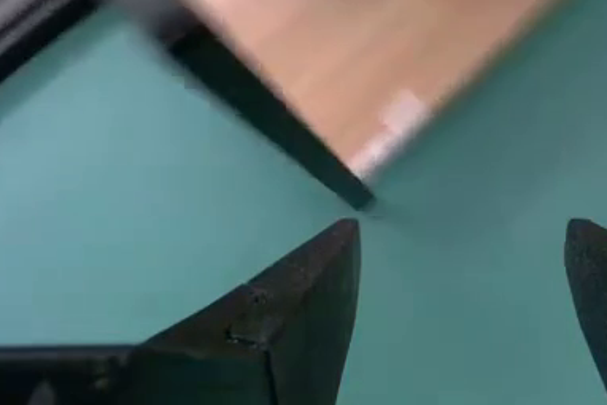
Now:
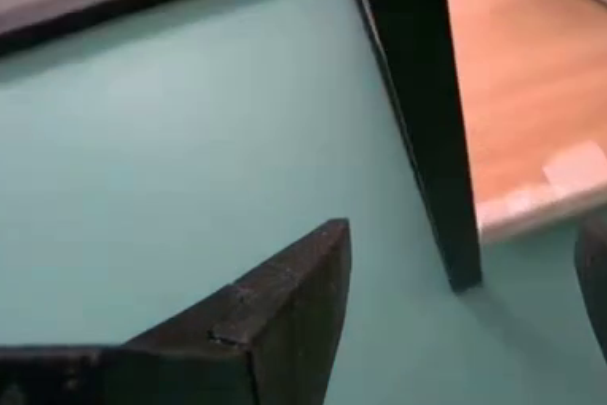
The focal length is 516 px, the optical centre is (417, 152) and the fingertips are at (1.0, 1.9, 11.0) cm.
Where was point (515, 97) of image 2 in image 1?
[343, 80]
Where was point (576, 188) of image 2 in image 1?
[405, 124]
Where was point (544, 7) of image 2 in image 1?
out of view
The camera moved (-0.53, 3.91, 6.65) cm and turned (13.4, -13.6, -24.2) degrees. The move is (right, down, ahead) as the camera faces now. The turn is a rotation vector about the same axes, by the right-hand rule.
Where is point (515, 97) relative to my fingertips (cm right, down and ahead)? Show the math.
In image 1: (343, 80)
Lens distortion: small
With the camera's turn undone = (343, 80) rotated by (-13.4, 13.6, 24.2) degrees = (474, 200)
Shift in y = 200 - 97 = 103 px
Pixels from centre = 200 - 152 = 48 px
Depth = (focal length * move down - pixels from centre * move ahead) / shift = (516 * 3.91 - 48 * 6.65) / 103 = (2017.56 - 319.2) / 103 = 1698.36 / 103 = 16.5 cm
Right of the camera = (x - centre x) * depth / focal length = (515 - 417) * 16.5 / 516 = 3.1 cm
Down from the camera = (y - centre y) * depth / focal length = (97 - 152) * 16.5 / 516 = -1.8 cm
From the fingertips = (right, down, depth) - fingertips = (3.1, -1.8, 16.5) - (1.0, 1.9, 11.0) = (2.1, -3.7, 5.5) cm
Between the fingers? no
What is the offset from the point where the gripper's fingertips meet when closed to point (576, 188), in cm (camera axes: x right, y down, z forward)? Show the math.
In image 1: (405, 124)
Lens distortion: small
With the camera's turn undone = (405, 124) rotated by (-13.4, 13.6, 24.2) degrees = (514, 267)
Shift in y = 267 - 188 = 79 px
Pixels from centre = 267 - 152 = 115 px
Depth = (focal length * move down - pixels from centre * move ahead) / shift = (516 * 3.91 - 115 * 6.65) / 79 = (2017.56 - 764.75) / 79 = 1252.81 / 79 = 15.9 cm
Right of the camera = (x - centre x) * depth / focal length = (576 - 417) * 15.9 / 516 = 4.9 cm
Down from the camera = (y - centre y) * depth / focal length = (188 - 152) * 15.9 / 516 = 1.1 cm
From the fingertips = (right, down, depth) - fingertips = (4.9, 1.1, 15.9) - (1.0, 1.9, 11.0) = (3.9, -0.8, 4.9) cm
Between the fingers? no
